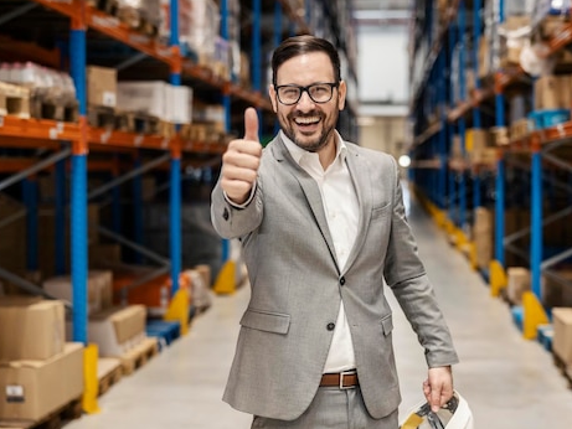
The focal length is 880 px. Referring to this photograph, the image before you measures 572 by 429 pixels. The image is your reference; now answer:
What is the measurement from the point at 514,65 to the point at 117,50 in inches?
142

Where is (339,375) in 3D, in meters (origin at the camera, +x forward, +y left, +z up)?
(2.24, -0.14, -0.41)

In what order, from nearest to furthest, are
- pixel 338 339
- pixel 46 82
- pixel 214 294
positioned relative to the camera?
pixel 338 339, pixel 46 82, pixel 214 294

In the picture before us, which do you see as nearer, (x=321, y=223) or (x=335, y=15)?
(x=321, y=223)

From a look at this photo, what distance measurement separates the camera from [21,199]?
1045 centimetres

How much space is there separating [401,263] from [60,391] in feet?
9.70

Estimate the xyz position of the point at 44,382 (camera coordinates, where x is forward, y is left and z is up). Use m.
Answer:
(4.68, 1.27, -0.88)

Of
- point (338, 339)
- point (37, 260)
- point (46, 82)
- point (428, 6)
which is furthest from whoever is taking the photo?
point (428, 6)

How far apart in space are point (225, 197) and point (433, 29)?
18029mm

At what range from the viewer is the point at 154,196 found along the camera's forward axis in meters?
11.9

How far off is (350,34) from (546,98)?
23.6 meters

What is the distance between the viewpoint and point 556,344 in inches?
245

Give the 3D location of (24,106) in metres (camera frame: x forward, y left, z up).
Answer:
(4.52, 1.33, 0.55)

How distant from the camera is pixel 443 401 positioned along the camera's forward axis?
244 cm

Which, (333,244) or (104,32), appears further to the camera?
(104,32)

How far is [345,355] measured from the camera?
2250 millimetres

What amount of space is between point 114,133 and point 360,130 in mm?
34275

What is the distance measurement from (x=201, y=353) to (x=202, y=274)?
2.44 m

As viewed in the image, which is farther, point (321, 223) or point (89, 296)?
point (89, 296)

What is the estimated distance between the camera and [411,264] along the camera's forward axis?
99.6 inches

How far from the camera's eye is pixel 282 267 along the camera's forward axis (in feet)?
7.45

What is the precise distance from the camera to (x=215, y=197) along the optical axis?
216 cm

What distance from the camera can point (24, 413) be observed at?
4.64 m
